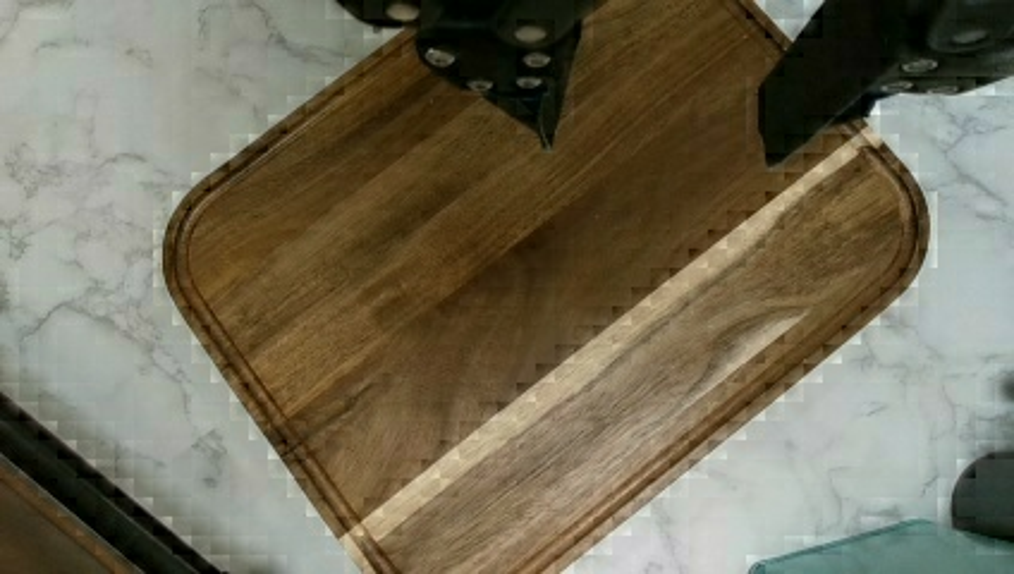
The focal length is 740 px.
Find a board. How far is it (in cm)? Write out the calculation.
Pixel: (501, 321)
Opposite edges: (389, 43), (700, 458)
Size in the image = √((700 - 389)² + (458 - 43)²) = 519 px
Physical size ≈ 31.7 cm
Distance = focal length × physical size / size in the image = 740 × 31.7 / 519 = 45.2 cm
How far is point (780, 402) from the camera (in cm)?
42.6
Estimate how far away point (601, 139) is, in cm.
45.1
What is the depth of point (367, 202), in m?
0.451
